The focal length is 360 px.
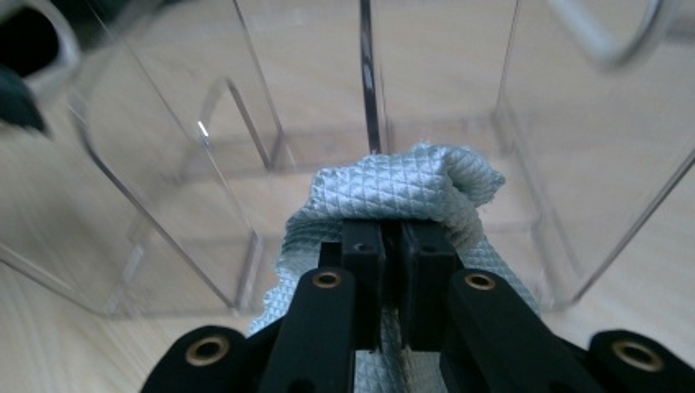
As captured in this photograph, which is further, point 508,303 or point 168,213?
point 168,213

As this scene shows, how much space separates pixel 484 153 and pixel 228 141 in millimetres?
188

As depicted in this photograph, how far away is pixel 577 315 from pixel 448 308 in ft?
0.40

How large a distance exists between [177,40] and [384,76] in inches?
10.82

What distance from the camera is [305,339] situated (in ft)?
0.18

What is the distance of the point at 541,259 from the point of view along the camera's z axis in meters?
0.18

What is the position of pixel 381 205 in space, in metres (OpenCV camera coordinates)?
(0.009, 0.002, 0.089)

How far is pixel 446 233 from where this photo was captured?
93 millimetres

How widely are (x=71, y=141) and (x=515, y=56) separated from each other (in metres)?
0.39

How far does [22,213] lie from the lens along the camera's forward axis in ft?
0.86

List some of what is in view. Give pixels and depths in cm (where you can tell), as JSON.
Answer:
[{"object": "cloth", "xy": [402, 187], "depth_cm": 8.7}, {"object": "clear wall", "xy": [204, 164]}]

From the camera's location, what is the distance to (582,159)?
212 mm

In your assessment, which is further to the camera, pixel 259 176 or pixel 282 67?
pixel 282 67

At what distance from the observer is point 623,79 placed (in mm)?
252

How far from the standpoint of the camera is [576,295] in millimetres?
163

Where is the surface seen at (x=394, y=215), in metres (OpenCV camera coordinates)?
(0.012, 0.004, 0.089)

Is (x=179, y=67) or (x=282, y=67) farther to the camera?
(x=179, y=67)

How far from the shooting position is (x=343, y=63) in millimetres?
327
